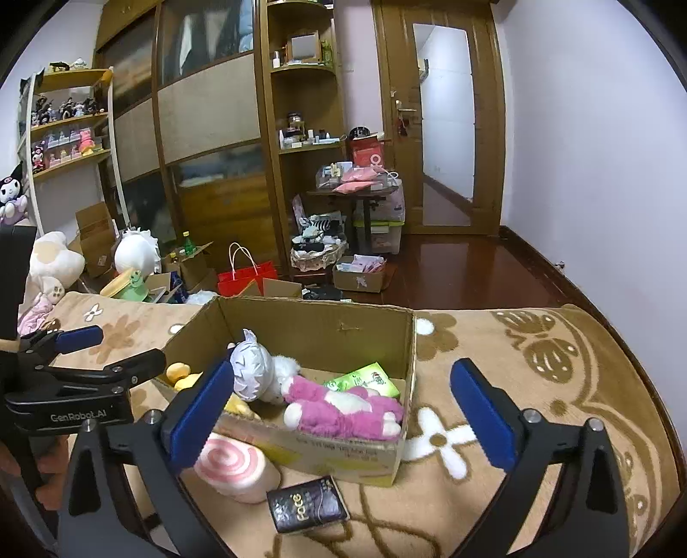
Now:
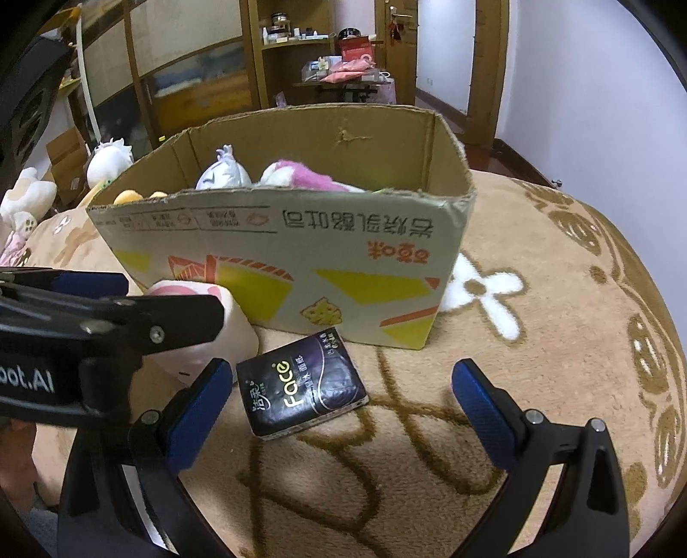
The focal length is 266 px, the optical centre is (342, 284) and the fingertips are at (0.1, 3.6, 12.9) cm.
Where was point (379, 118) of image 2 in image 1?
[369, 315]
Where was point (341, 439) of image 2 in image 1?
[331, 538]
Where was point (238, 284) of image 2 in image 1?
[268, 448]
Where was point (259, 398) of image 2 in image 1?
[282, 514]
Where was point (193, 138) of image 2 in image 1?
[222, 306]
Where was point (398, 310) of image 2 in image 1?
[368, 473]
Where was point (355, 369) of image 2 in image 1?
[341, 502]
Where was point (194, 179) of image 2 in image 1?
[226, 344]
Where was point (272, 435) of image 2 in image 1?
[288, 533]
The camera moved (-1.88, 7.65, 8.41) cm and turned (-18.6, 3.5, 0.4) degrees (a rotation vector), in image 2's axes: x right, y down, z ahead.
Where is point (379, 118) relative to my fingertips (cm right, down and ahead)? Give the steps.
In image 1: (369, 315)
Lens distortion: too large to triangulate
Estimated depth ≈ 18.0 cm
Right of the camera ≈ 2.9 cm
Down from the camera ≈ -13.2 cm
From the fingertips = (right, down, depth) - fingertips = (2.9, -13.2, 18.0) - (0.1, 3.6, 12.9) = (2.8, -16.8, 5.1) cm
Is that point where the fingertips would close? no
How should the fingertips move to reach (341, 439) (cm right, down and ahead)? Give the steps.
In image 1: (331, 538)
Lens distortion: too large to triangulate
Estimated depth ≈ 12.6 cm
Right of the camera ≈ -0.1 cm
Down from the camera ≈ 8.3 cm
From the fingertips = (right, down, depth) - fingertips = (-0.1, 8.3, 12.6) - (0.1, 3.6, 12.9) = (-0.2, 4.7, -0.3) cm
Is that point where the fingertips would close? no
